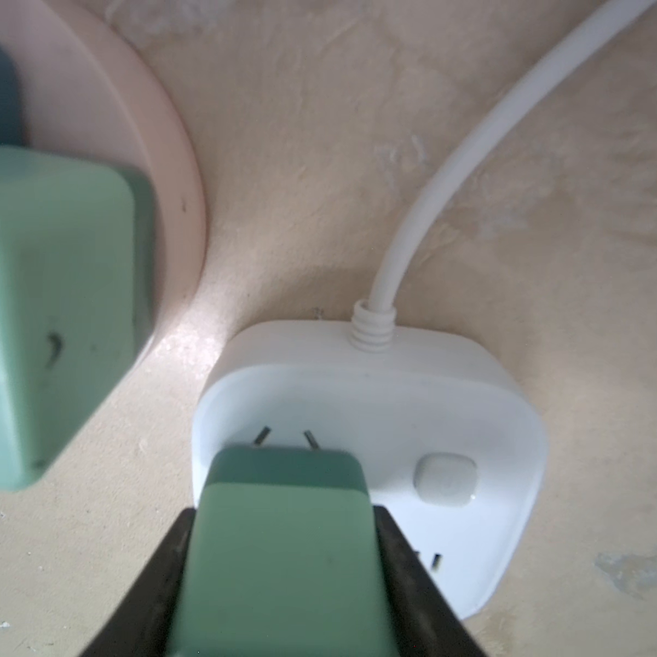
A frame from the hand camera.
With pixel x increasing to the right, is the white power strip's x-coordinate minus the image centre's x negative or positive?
positive
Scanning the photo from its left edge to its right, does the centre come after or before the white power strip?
before
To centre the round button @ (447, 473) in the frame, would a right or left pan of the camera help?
right
